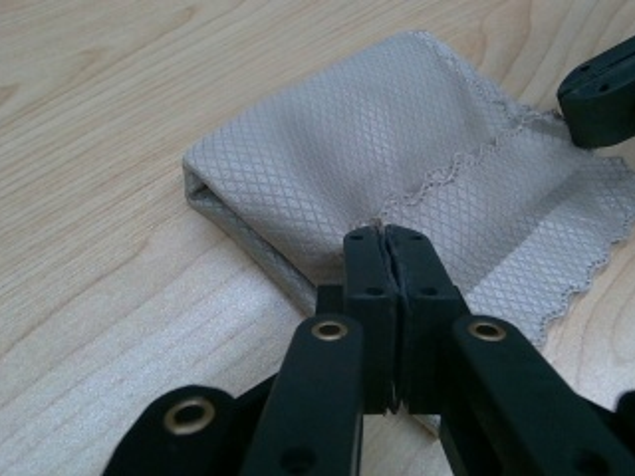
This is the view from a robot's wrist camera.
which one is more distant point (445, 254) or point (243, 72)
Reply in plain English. My answer is point (243, 72).
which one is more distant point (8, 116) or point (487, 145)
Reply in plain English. My answer is point (8, 116).
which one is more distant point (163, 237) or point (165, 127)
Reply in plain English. My answer is point (165, 127).
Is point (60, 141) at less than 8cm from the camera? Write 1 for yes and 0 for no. 0
